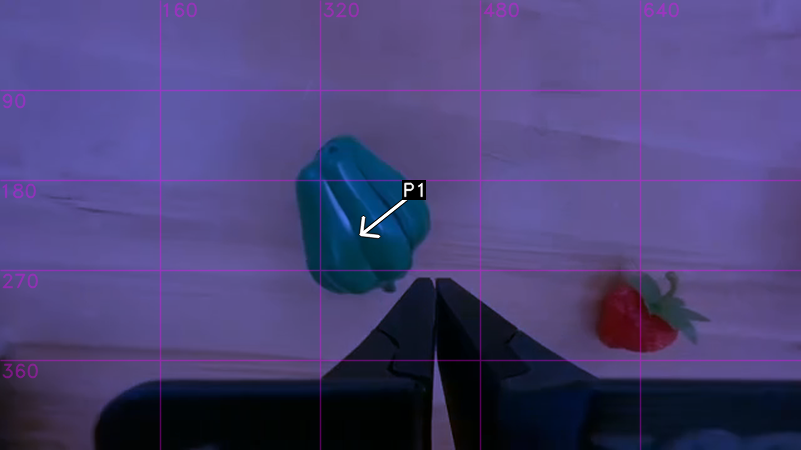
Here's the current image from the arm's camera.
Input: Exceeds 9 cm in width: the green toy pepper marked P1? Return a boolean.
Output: false
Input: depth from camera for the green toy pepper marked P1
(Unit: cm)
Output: 13.2 cm
